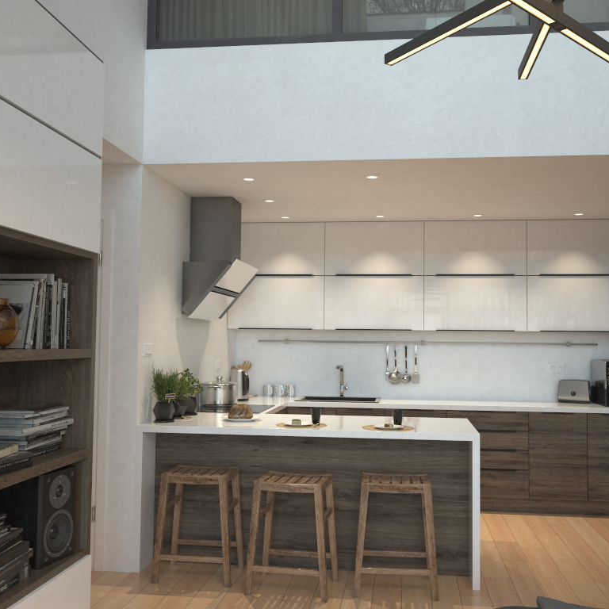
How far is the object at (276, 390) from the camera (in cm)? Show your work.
Opposite edges: (262, 390), (294, 390)
Real size ≈ 29.0 cm
Apparent size = 294 - 262 = 32 px
Focal length ≈ 700 px
Depth = focal length · real size / apparent size = 700 · 29.0 / 32 = 634.4 cm
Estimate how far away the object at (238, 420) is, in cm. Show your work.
Opposite edges: (221, 419), (261, 420)
Real size ≈ 25.0 cm
Apparent size = √((261 - 221)² + (420 - 419)²) = 40 px
Depth = focal length · real size / apparent size = 700 · 25.0 / 40 = 437.5 cm
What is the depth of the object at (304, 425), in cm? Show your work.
Opposite edges: (276, 425), (325, 426)
Real size ≈ 29.5 cm
Apparent size = √((325 - 276)² + (426 - 425)²) = 49 px
Depth = focal length · real size / apparent size = 700 · 29.5 / 49 = 421.4 cm
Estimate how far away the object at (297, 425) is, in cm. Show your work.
Opposite edges: (283, 425), (314, 425)
Real size ≈ 18.3 cm
Apparent size = 314 - 283 = 31 px
Depth = focal length · real size / apparent size = 700 · 18.3 / 31 = 413.2 cm
